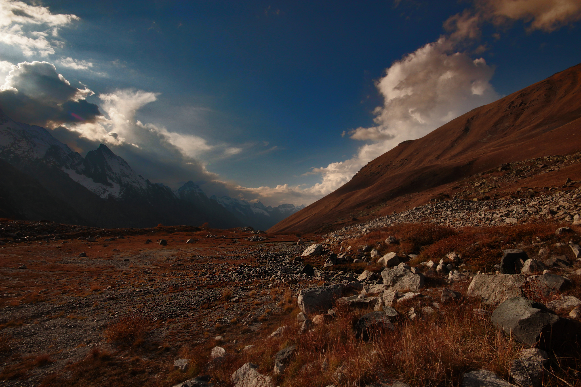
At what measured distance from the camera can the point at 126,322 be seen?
33.1ft

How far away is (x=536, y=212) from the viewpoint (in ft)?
49.7

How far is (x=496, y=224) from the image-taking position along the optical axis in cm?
1579

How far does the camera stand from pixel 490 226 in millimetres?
15641

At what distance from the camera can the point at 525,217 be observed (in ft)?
49.1

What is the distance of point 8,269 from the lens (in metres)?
20.0

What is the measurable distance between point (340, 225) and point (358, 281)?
61.4 m

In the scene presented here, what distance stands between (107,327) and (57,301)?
6.84 meters

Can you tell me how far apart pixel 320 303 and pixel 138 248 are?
3904 cm

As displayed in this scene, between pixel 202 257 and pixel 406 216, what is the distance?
107 ft

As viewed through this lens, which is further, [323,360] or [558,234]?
[558,234]

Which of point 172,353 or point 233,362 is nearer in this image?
point 233,362

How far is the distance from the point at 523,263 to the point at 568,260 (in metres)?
1.29

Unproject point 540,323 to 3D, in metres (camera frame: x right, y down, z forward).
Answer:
(4.83, 2.52, 4.03)

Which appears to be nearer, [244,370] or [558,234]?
[244,370]

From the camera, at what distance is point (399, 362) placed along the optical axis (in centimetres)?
416

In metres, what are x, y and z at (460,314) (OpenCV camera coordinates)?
(4.61, 3.29, 5.67)

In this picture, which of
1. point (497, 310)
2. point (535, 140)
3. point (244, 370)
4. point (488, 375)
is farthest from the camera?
point (535, 140)

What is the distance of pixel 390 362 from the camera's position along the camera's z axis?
13.7 feet

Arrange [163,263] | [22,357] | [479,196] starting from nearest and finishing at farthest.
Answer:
[22,357] < [163,263] < [479,196]

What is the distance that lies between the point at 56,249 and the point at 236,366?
138 ft

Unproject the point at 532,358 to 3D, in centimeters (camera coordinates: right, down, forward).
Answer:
(422, 287, 364)

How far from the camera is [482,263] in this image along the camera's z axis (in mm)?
9961
